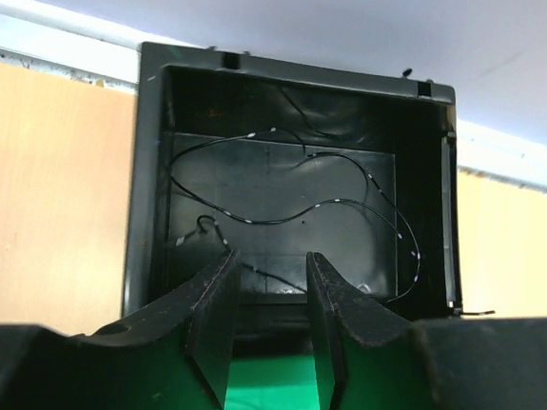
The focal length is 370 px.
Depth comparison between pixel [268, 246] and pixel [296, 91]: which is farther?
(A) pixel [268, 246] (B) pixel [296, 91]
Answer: (A) pixel [268, 246]
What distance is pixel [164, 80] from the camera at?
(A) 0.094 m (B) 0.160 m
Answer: (B) 0.160 m
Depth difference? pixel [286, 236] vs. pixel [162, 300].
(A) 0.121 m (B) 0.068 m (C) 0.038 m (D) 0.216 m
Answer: (A) 0.121 m
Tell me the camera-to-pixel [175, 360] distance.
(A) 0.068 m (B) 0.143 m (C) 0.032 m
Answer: (A) 0.068 m
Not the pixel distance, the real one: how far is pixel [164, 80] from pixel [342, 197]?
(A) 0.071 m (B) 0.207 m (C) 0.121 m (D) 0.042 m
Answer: (C) 0.121 m
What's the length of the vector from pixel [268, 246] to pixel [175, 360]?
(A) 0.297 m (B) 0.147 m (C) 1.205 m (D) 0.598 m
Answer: (B) 0.147 m
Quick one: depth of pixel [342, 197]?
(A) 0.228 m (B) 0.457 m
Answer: (A) 0.228 m
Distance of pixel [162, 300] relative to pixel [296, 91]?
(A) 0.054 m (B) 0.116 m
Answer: (B) 0.116 m
